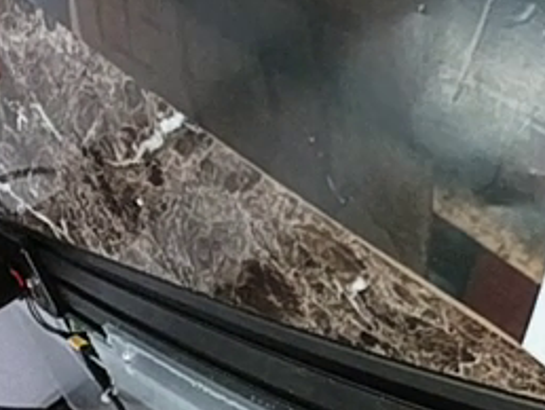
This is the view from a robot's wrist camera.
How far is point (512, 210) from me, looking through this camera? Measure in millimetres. Close to 140 millimetres.
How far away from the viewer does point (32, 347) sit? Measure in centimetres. That's 82.9 centimetres.
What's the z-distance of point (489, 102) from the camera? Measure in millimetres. Its depth is about 131 millimetres.
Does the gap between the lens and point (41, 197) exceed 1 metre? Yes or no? No
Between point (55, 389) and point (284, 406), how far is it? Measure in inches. Straight line: 25.0 inches.
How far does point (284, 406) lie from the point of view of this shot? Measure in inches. 11.7 inches, roughly.
